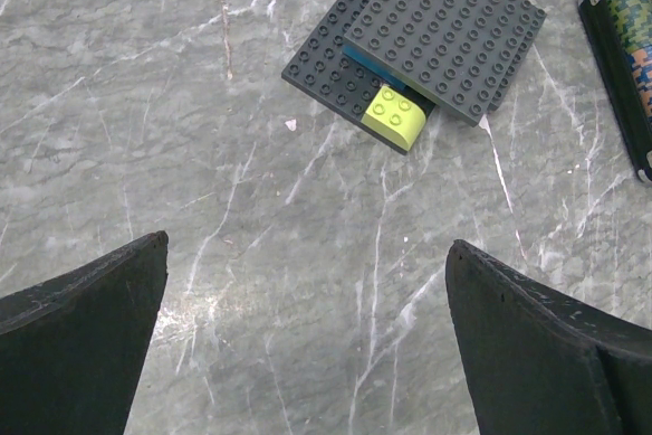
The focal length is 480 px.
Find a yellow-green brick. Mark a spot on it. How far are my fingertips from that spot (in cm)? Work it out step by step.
Where the fingertips would meet: pixel (304, 246), depth ≈ 14.9 cm
Yellow-green brick: pixel (393, 119), depth ≈ 39.6 cm
Ahead = object depth - fingertip depth = 39.6 - 14.9 = 24.7 cm
Right of the fingertips ≈ 6.2 cm
Down from the fingertips ≈ -7.5 cm
Distance = √(ahead² + right² + down²) = √(24.7² + 6.2² + (-7.5)²) = 26.5 cm
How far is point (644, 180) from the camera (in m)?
0.440
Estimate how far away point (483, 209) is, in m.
0.419
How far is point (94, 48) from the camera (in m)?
0.405
